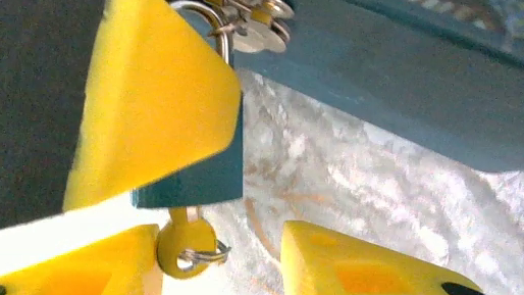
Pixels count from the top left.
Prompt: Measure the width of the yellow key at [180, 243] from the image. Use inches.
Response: Something like 0.5 in.

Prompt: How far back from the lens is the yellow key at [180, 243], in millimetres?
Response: Somewhere near 83 mm.

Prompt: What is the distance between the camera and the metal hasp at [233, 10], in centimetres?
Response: I'd say 9.2 cm.

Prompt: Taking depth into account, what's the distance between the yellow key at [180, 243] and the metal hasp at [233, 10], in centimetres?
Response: My estimate is 5.3 cm.

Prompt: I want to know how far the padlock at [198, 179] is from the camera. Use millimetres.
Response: 84 mm or so.

